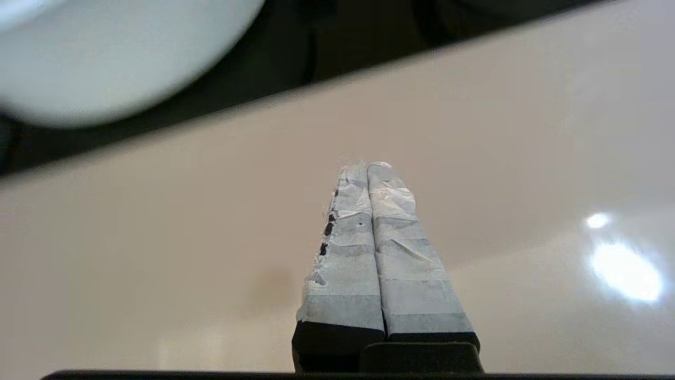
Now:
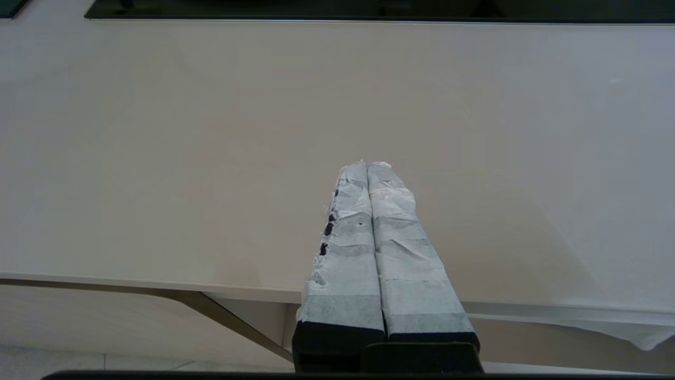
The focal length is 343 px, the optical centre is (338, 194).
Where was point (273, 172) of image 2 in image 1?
[241, 355]
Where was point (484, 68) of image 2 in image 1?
[452, 120]
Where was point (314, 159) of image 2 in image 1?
[283, 321]
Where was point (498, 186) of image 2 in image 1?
[510, 299]
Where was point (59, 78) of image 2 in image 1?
out of view
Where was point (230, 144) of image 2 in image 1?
[180, 326]
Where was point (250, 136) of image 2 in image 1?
[199, 308]
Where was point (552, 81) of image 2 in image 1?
[537, 114]
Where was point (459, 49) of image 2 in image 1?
[414, 98]
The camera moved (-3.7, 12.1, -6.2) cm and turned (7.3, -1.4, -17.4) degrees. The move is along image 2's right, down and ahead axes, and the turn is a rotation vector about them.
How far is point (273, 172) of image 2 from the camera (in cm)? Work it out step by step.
Same point in image 1: (241, 355)
Lens distortion: small
Without the rotation = (241, 355) rotated by (-7.3, 1.4, 17.4) degrees = (191, 371)
Parallax in y = 371 - 172 = 199 px
Pixels from centre = 371 - 194 = 177 px
Depth = (focal length * move down - pixels from centre * move ahead) / parallax = (343 * 12.1 - 177 * (-6.2)) / 199 = (4150.3 - (-1097.4)) / 199 = 5247.7 / 199 = 26.4 cm
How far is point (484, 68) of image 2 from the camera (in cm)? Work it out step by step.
Same point in image 1: (452, 120)
Lens distortion: small
Without the rotation = (452, 120) rotated by (-7.3, 1.4, 17.4) degrees = (470, 202)
Parallax in y = 202 - 68 = 134 px
Pixels from centre = 202 - 194 = 8 px
Depth = (focal length * move down - pixels from centre * move ahead) / parallax = (343 * 12.1 - 8 * (-6.2)) / 134 = (4150.3 - (-49.6)) / 134 = 4199.9 / 134 = 31.3 cm
